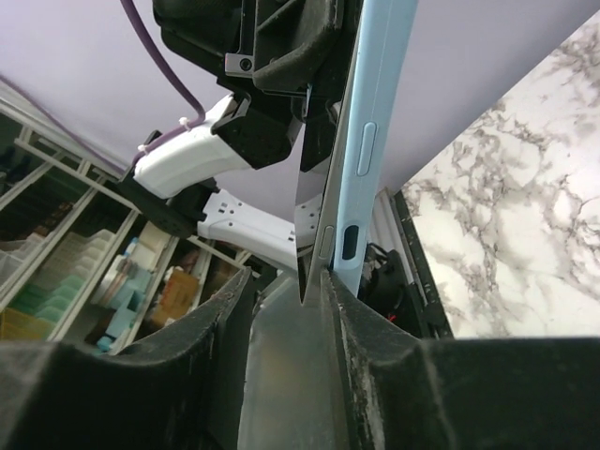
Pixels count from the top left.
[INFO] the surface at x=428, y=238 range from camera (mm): 614
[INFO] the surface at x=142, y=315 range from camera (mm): 2165
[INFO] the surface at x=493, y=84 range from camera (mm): 656
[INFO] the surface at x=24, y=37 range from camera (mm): 622
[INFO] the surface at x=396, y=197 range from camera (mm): 771
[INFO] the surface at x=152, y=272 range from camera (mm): 2408
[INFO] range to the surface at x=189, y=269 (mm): 2779
